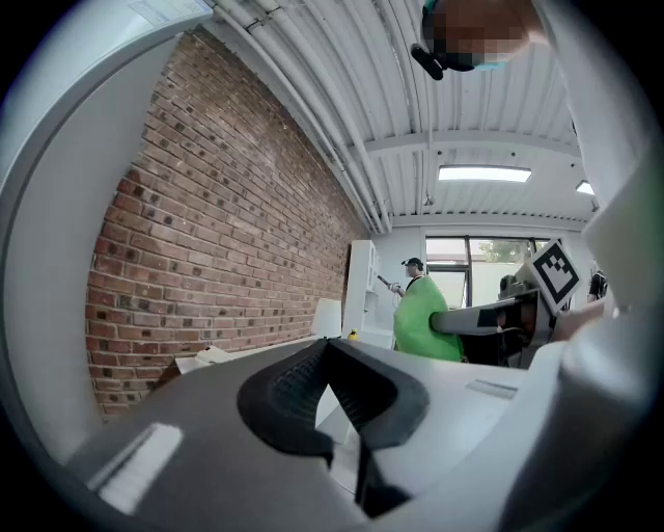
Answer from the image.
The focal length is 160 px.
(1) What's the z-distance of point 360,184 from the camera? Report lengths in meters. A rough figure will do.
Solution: ~1.87 m
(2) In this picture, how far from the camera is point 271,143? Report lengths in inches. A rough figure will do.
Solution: ~36 in
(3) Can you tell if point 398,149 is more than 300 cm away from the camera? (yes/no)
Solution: No
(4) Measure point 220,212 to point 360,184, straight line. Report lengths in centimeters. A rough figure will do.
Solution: ~170 cm
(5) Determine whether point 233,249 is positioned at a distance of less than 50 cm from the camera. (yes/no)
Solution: No
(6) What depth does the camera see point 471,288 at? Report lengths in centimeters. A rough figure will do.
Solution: ~263 cm
